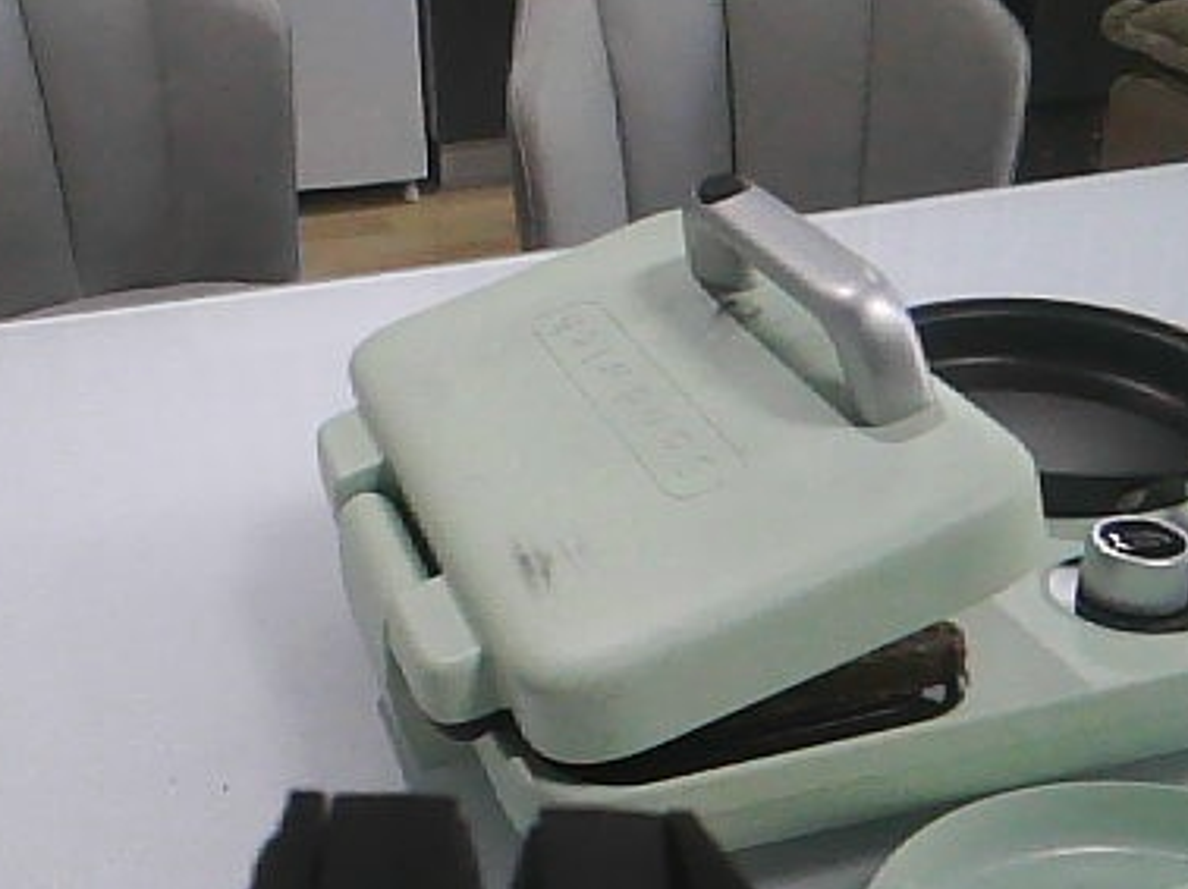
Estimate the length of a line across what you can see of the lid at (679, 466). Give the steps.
True span: about 18.3 cm
Edge pixels: (372, 603), (921, 360)
Span in the image = sqrt((921 - 372)^2 + (603 - 360)^2) = 600 px
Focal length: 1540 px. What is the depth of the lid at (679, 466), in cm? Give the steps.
Distance from the camera = focal length * true span / span in the image = 1540 * 18.3 / 600 = 47.0 cm
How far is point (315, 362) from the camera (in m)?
0.844
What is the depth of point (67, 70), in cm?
167.7
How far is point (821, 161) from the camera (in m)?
1.468
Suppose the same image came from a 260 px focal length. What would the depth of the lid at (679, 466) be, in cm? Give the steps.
Distance from the camera = focal length * true span / span in the image = 260 * 18.3 / 600 = 7.9 cm
